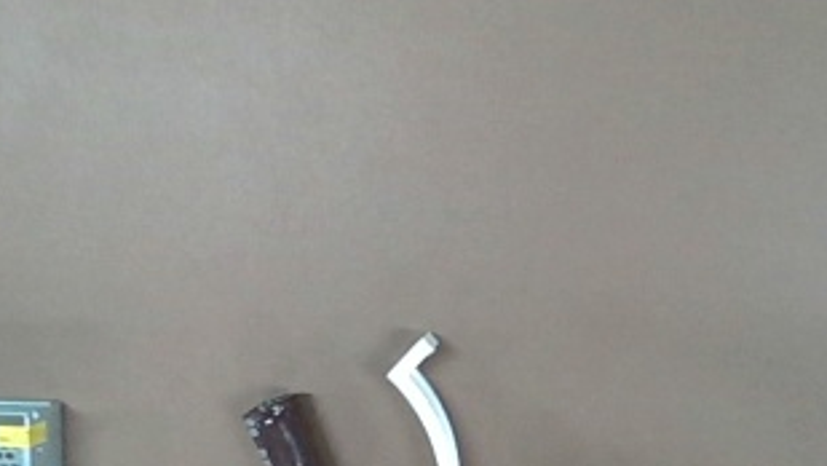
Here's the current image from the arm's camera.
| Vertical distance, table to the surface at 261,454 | 3 centimeters. |
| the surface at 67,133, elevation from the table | 0 centimeters. |
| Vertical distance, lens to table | 51 centimeters. |
